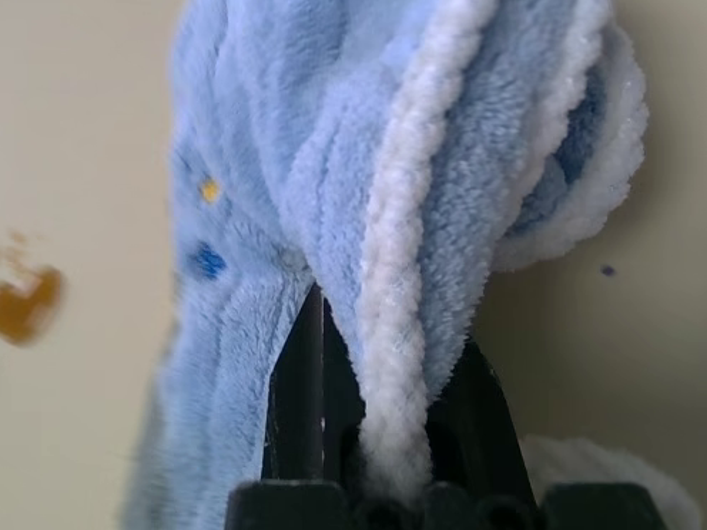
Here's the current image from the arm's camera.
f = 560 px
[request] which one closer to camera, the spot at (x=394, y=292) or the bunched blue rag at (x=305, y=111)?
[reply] spot at (x=394, y=292)
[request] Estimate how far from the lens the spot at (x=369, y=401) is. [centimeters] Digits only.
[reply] 7.8
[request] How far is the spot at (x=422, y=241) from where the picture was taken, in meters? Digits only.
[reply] 0.078
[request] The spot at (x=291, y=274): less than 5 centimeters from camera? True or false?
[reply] false
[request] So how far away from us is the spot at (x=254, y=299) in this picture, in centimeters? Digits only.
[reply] 13.1
